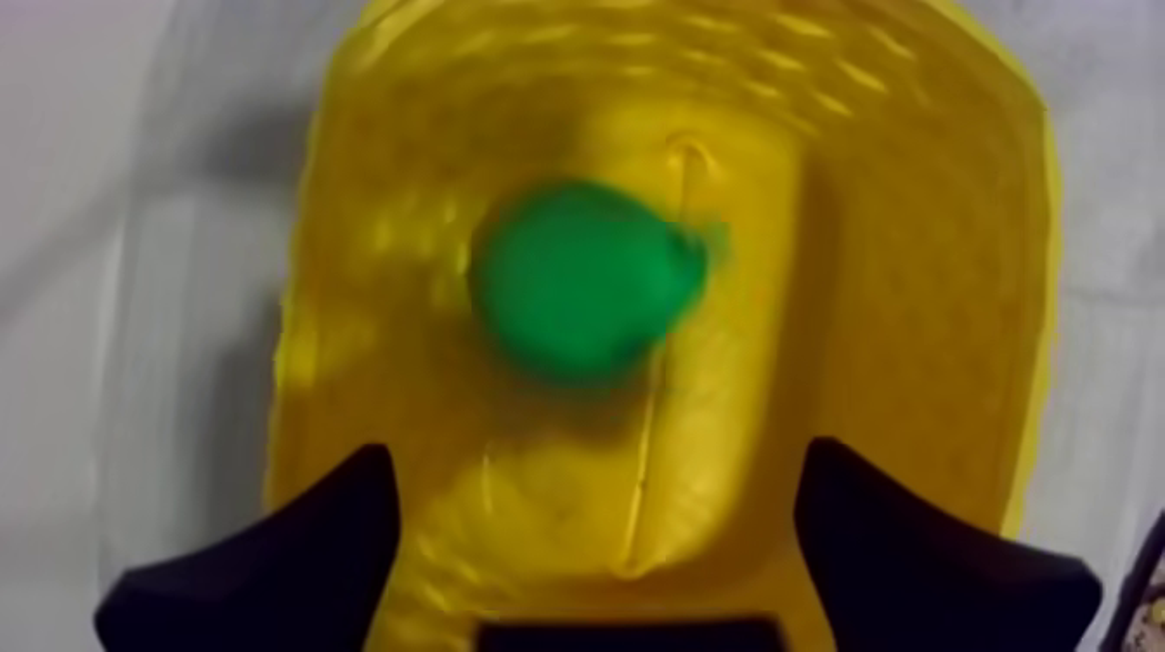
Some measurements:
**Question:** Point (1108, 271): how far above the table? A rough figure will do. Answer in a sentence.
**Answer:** Its height is 0 centimetres.

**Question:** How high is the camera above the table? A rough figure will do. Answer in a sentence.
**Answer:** It's 26 centimetres up.

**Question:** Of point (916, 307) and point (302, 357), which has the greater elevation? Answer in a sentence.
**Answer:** Point (302, 357) is higher.

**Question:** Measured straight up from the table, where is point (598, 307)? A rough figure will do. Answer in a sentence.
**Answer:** It's 3 centimetres up.

